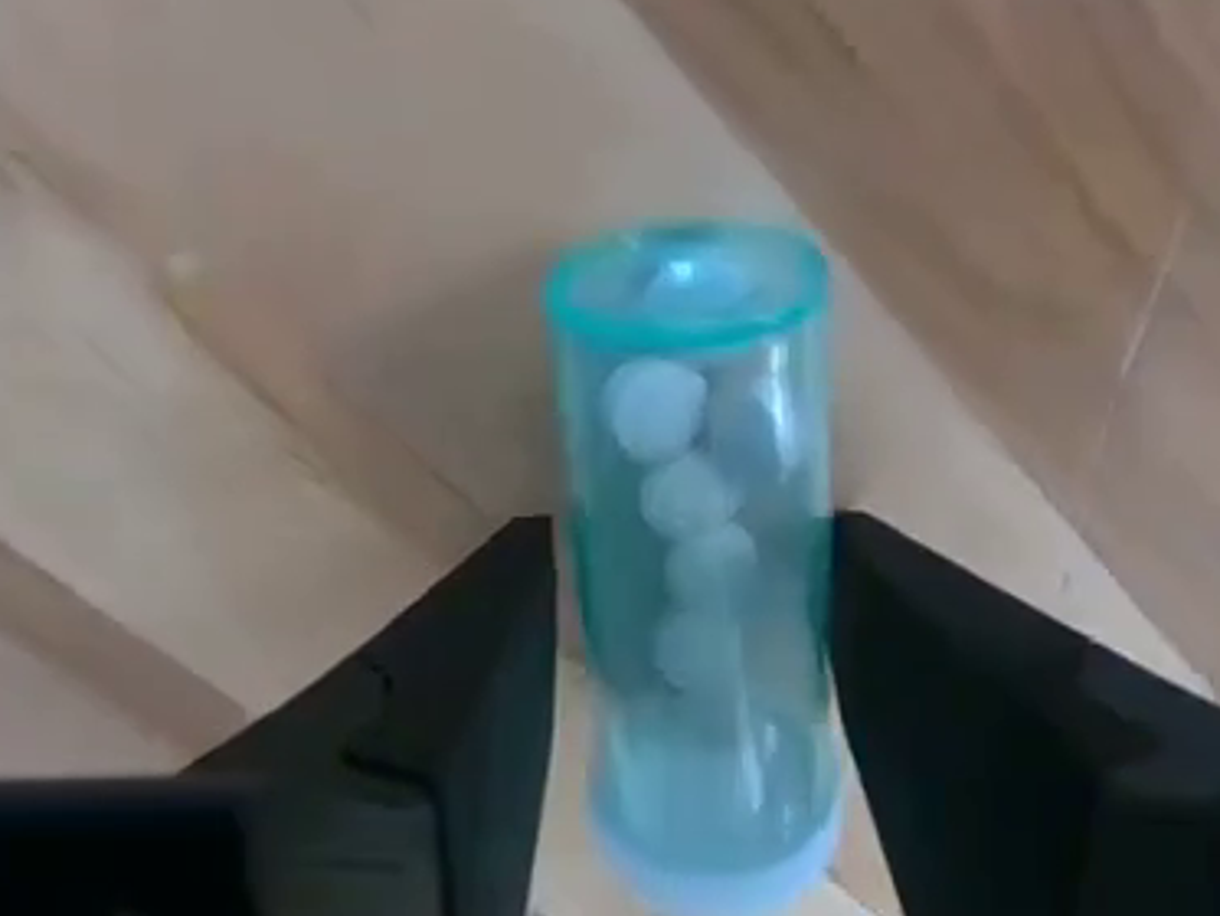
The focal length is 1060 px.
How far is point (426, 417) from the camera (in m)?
0.103
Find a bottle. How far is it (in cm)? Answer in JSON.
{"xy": [691, 305], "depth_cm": 8.9}
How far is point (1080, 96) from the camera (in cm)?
8.6
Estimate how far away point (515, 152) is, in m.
0.090
